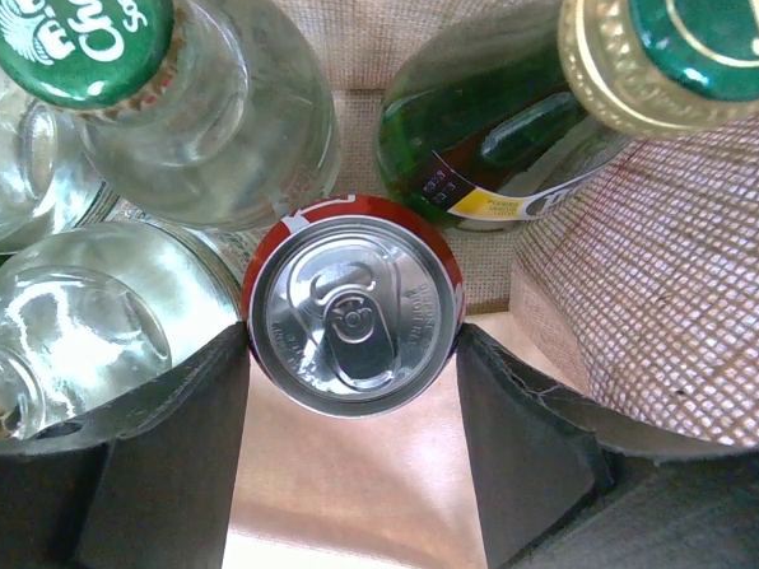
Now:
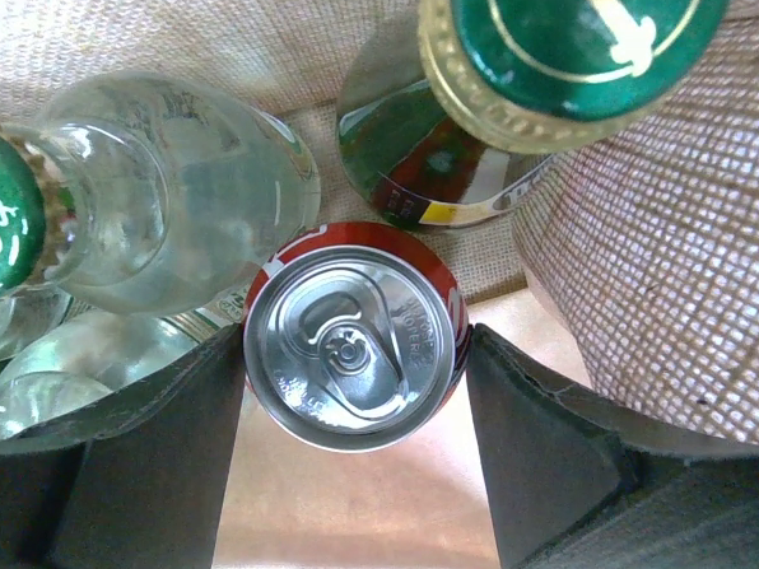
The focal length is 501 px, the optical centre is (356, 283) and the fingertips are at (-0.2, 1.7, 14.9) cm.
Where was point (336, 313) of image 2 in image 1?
[350, 280]
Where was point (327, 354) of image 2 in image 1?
[332, 318]
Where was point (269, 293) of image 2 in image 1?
[287, 247]
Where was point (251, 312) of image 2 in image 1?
[265, 263]
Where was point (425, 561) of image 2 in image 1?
[371, 548]
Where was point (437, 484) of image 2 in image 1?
[388, 481]
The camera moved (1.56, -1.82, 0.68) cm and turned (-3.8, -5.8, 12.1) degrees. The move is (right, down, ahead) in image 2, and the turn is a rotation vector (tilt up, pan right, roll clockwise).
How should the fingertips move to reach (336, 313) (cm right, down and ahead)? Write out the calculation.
Same point in image 1: (350, 280)
Lens distortion: small
Corrected for the turn = (350, 280) rotated by (3.8, 5.8, -12.1) degrees = (397, 243)
Shift in y = 243 - 313 = -70 px
Pixels from centre = 243 - 283 = -40 px
Depth = (focal length · move down - pixels from centre · move ahead) / shift = (501 · (-1.82) - (-40) · 0.68) / (-70) = (-911.82 - (-27.2)) / (-70) = -884.62 / (-70) = 12.6 cm
Right of the camera = (x - centre x) · depth / focal length = (336 - 356) · 12.6 / 501 = -0.5 cm
Down from the camera = (y - centre y) · depth / focal length = (313 - 283) · 12.6 / 501 = 0.8 cm
From the fingertips = (right, down, depth) - fingertips = (-0.5, 0.8, 12.6) - (-0.2, 1.7, 14.9) = (-0.3, -0.9, -2.3) cm
Between the fingers? no
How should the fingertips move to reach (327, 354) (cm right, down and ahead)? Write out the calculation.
Same point in image 1: (332, 318)
Lens distortion: small
Corrected for the turn = (332, 318) rotated by (3.8, 5.8, -12.1) degrees = (387, 284)
Shift in y = 284 - 354 = -70 px
Pixels from centre = 284 - 283 = 1 px
Depth = (focal length · move down - pixels from centre · move ahead) / shift = (501 · (-1.82) - 1 · 0.68) / (-70) = (-911.82 - 0.68) / (-70) = -912.5 / (-70) = 13.0 cm
Right of the camera = (x - centre x) · depth / focal length = (327 - 356) · 13.0 / 501 = -0.8 cm
Down from the camera = (y - centre y) · depth / focal length = (354 - 283) · 13.0 / 501 = 1.8 cm
From the fingertips = (right, down, depth) - fingertips = (-0.8, 1.8, 13.0) - (-0.2, 1.7, 14.9) = (-0.6, 0.1, -1.9) cm
Between the fingers? maybe
